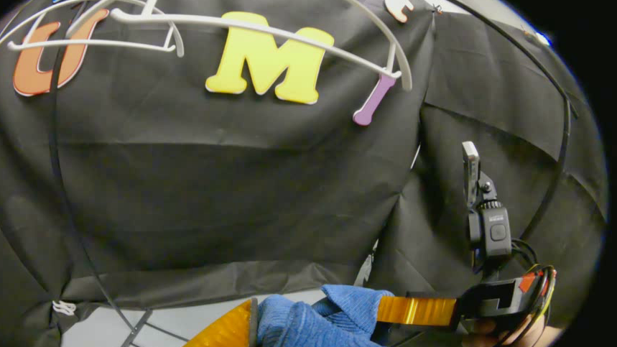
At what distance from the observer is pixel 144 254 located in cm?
59.4

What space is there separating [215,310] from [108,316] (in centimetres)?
52.3

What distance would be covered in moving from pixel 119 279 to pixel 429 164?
1325 millimetres

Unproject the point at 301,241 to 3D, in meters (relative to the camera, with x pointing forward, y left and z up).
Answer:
(0.949, 0.025, -0.332)

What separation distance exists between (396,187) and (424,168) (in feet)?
0.47

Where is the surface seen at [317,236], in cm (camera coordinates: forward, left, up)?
(94.7, -4.5, -30.0)

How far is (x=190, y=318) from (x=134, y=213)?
0.63 meters

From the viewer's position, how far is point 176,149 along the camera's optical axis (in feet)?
1.71

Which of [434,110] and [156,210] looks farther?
[434,110]

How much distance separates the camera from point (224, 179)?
2.090ft

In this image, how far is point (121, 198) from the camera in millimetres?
479

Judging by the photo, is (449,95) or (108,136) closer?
(108,136)

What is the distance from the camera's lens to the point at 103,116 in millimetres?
372

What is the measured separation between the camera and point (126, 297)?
23.45 inches

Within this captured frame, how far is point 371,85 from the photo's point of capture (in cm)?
75.2

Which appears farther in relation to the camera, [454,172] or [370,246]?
[370,246]

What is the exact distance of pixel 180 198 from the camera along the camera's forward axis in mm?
586

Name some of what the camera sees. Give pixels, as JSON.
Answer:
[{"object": "thin black rail", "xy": [493, 23]}]
